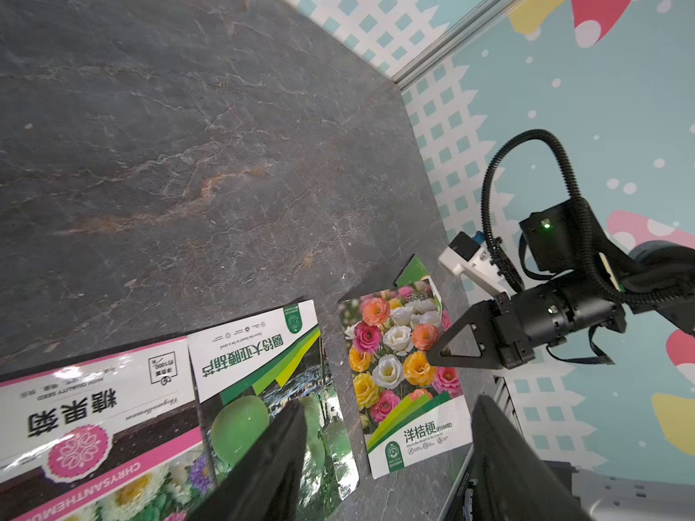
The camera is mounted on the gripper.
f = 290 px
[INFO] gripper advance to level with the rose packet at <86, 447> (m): 0.03
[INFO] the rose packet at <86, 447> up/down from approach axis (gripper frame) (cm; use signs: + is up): -7
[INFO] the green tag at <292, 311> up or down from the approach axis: down
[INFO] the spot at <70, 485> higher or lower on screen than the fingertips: lower
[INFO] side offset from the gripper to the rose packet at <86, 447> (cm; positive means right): -16
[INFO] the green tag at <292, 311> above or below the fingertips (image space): above
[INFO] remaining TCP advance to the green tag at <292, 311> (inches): 7
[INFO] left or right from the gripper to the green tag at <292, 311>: left
